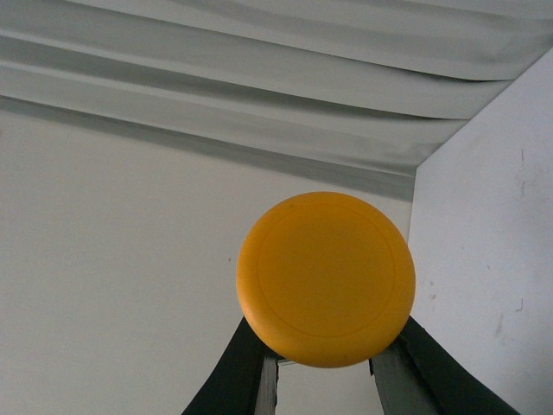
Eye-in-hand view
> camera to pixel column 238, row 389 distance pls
0.067 m
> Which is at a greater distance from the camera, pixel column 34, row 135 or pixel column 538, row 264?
pixel column 34, row 135
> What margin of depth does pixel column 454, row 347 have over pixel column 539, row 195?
0.122 m
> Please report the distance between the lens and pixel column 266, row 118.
0.718 m
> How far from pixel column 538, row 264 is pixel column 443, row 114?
0.317 m
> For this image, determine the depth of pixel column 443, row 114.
0.617 m
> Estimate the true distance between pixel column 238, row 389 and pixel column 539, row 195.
0.501 m
